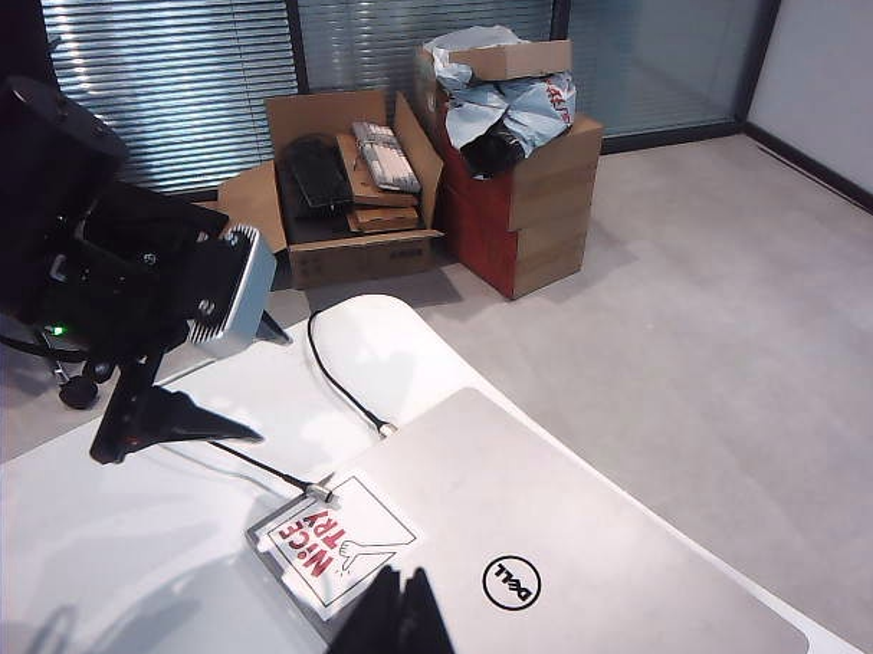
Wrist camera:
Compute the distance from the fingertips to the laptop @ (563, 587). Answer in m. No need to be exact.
Roughly 0.38 m
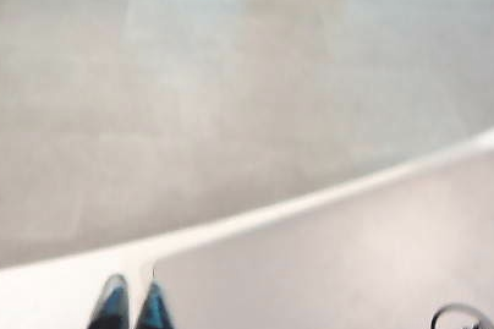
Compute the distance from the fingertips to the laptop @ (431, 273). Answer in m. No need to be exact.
Roughly 0.33 m
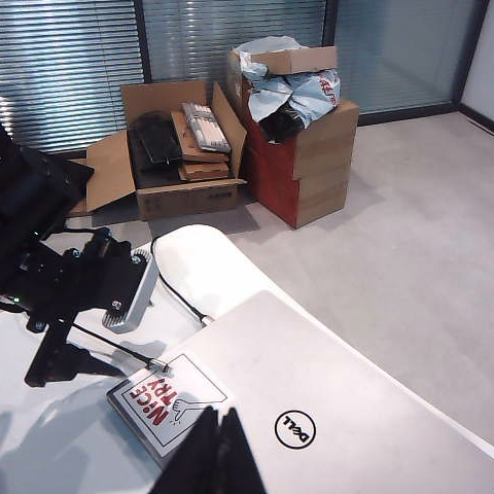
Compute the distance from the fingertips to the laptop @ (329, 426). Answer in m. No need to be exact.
Roughly 0.39 m
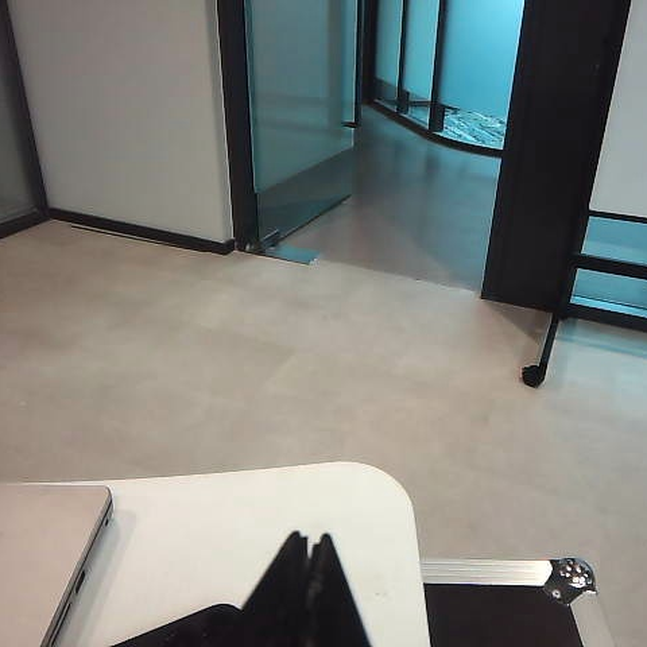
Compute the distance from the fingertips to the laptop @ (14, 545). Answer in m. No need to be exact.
Roughly 0.34 m
